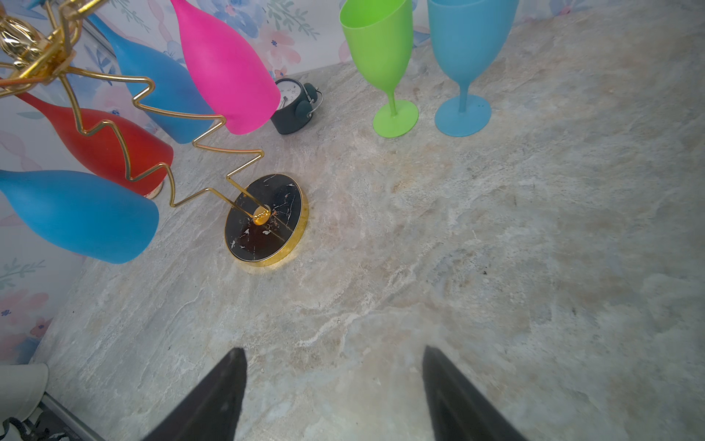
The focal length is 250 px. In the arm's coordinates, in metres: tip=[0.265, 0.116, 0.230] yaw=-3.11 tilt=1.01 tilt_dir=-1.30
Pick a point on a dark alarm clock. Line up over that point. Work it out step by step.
Dark alarm clock: pixel (292, 115)
Spot straight below the gripper: (401, 362)
Error right in the picture ≈ -0.143 m
Error up in the picture ≈ 0.383 m
Picture right, in the arm's axes = (cos(yaw), sin(yaw)) = (cos(-3.11), sin(-3.11)) = (-1.000, -0.032)
Picture up, in the arm's axes = (-sin(yaw), cos(yaw)) = (0.032, -1.000)
Move = error right * picture right + error up * picture up = -0.143 * (-1.000, -0.032) + 0.383 * (0.032, -1.000) = (0.155, -0.378) m
New position = tip + move = (0.265, 0.116) + (0.155, -0.378) = (0.420, -0.262) m
Distance to move = sqrt(0.155^2 + (-0.378)^2) = 0.409 m
Lined up to begin with (within 0.02 m)? 0.409 >= 0.02, so no
